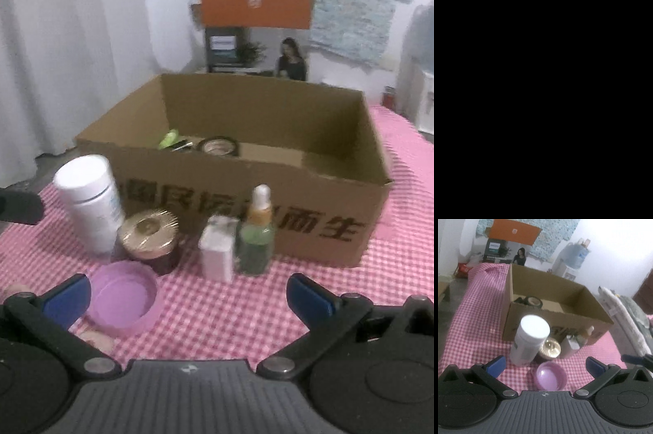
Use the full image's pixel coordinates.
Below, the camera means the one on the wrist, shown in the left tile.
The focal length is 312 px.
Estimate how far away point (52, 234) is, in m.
0.359
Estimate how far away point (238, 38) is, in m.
1.068
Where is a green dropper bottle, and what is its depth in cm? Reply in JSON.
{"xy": [256, 235], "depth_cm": 26.8}
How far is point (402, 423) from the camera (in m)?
0.034
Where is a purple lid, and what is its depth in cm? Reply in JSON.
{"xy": [122, 301], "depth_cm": 27.5}
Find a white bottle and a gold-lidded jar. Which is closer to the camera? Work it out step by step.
White bottle: pixel (89, 203), depth ≈ 26.2 cm
Gold-lidded jar: pixel (149, 238), depth ≈ 29.0 cm
Comparison: 26.2 < 29.0
Closer: white bottle
